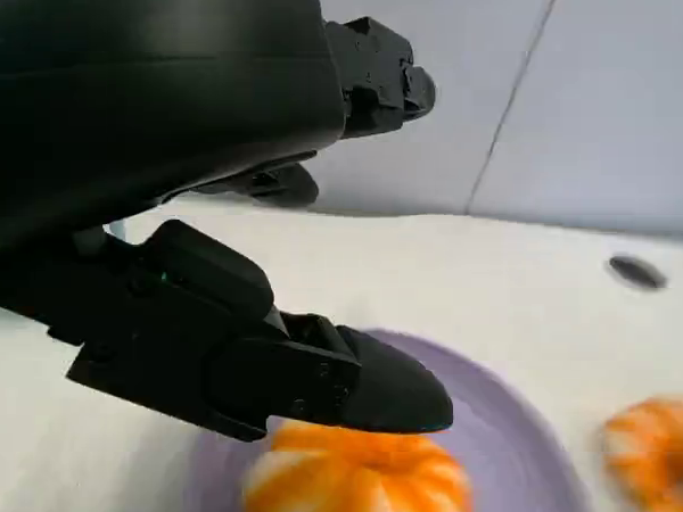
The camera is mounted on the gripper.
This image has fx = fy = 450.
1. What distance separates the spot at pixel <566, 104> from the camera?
0.459 m.
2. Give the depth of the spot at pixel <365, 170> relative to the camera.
0.485 m.
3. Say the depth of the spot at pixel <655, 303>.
0.433 m.
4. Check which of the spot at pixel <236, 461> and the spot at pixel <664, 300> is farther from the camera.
The spot at pixel <664, 300>.
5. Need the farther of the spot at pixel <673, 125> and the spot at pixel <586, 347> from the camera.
The spot at pixel <673, 125>.
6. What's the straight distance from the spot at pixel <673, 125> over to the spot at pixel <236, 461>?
0.548 m.
